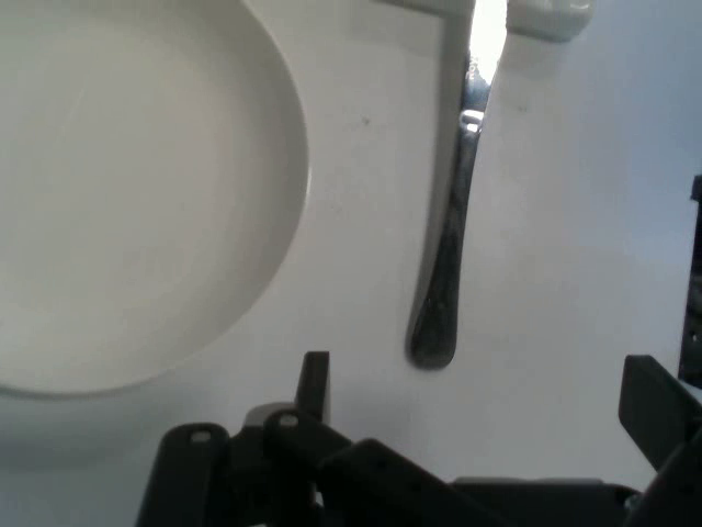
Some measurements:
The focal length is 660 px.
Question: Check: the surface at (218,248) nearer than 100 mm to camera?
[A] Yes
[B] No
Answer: B

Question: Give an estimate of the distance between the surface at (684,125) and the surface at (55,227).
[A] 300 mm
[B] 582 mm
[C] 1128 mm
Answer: A

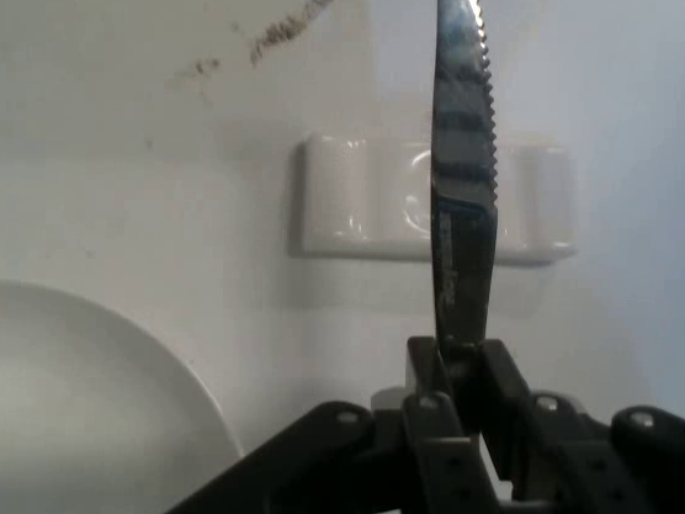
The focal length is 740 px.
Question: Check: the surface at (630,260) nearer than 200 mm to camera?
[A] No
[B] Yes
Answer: A

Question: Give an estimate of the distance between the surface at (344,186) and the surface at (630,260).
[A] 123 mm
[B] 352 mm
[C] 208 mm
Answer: A

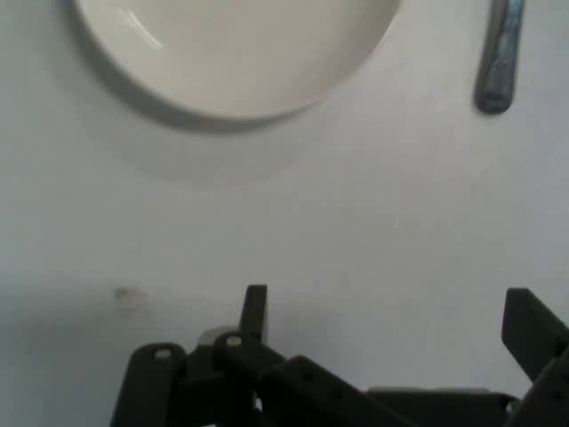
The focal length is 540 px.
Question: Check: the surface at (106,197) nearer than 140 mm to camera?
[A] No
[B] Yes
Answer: A

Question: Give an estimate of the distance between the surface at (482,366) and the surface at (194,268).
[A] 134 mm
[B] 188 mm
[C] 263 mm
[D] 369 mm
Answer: B

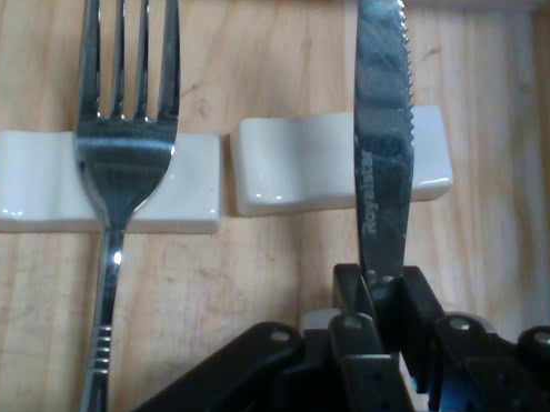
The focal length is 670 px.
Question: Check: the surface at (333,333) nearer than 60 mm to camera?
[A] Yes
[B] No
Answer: B

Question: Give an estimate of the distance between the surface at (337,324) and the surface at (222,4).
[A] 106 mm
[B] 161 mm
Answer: B

